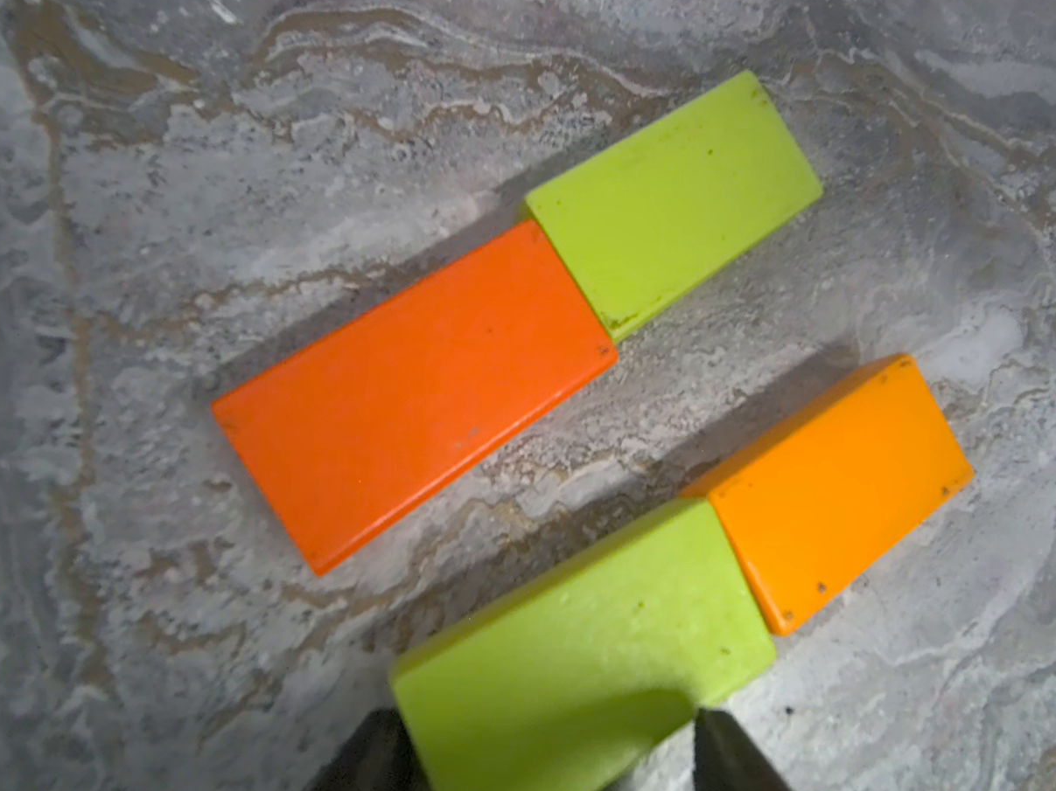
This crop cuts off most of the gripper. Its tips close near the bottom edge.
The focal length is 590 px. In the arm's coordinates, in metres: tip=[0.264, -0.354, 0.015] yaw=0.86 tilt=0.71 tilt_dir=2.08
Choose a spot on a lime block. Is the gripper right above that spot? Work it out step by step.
Lime block: pixel (579, 644)
Spot straight below the gripper: (554, 745)
Error right in the picture ≈ 0.001 m
Error up in the picture ≈ 0.016 m
Picture right, in the arm's axes = (cos(yaw), sin(yaw)) = (cos(0.86), sin(0.86)) = (0.652, 0.758)
Picture up, in the arm's axes = (-sin(yaw), cos(yaw)) = (-0.758, 0.652)
Move = error right × picture right + error up × picture up = 0.001 × (0.652, 0.758) + 0.016 × (-0.758, 0.652) = (-0.011, 0.011) m
Goal = tip + move = (0.264, -0.354) + (-0.011, 0.011) = (0.253, -0.343) m
Length of the move = √((-0.011)² + 0.011²) = 0.016 m
Lined up (within 0.02 m)? 0.016 < 0.02, so yes
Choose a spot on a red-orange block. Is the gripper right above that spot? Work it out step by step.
Red-orange block: pixel (417, 392)
Spot straight below the gripper: (554, 745)
Error right in the picture ≈ -0.024 m
Error up in the picture ≈ 0.053 m
Picture right, in the arm's axes = (cos(yaw), sin(yaw)) = (cos(0.86), sin(0.86)) = (0.652, 0.758)
Picture up, in the arm's axes = (-sin(yaw), cos(yaw)) = (-0.758, 0.652)
Move = error right × picture right + error up × picture up = -0.024 × (0.652, 0.758) + 0.053 × (-0.758, 0.652) = (-0.056, 0.016) m
Goal = tip + move = (0.264, -0.354) + (-0.056, 0.016) = (0.208, -0.338) m
Length of the move = √((-0.056)² + 0.016²) = 0.058 m
Lined up (within 0.02 m)? 0.058 ≥ 0.02, so no
